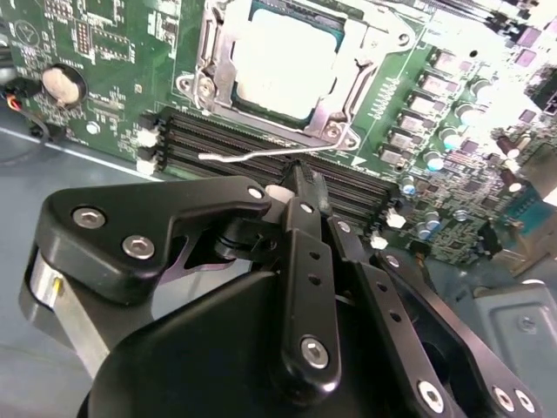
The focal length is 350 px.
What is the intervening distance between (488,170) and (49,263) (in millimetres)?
206

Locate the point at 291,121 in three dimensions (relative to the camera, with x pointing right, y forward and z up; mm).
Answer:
(8, 184, 45)

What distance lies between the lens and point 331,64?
0.524ft

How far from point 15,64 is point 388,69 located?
7.96 inches

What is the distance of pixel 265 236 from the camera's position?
11.5 cm

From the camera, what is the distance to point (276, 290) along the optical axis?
0.279ft

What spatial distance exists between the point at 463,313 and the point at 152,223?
0.597 feet

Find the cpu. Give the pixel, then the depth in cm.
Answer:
(283,59), 16.1 cm

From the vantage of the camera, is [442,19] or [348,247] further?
[442,19]

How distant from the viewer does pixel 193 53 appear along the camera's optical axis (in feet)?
0.567

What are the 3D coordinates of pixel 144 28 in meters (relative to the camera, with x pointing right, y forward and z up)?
(-0.065, 0.168, 0.088)

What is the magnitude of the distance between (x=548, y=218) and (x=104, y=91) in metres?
0.258

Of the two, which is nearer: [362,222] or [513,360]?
[513,360]

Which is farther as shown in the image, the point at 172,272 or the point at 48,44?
the point at 48,44

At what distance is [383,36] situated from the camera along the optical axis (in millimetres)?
152

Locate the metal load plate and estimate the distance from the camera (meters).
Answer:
(217, 83), 0.174 meters

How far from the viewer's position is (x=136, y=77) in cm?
18.6

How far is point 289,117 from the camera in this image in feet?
0.599

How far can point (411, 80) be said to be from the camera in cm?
16.6

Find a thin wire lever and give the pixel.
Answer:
(261, 154)
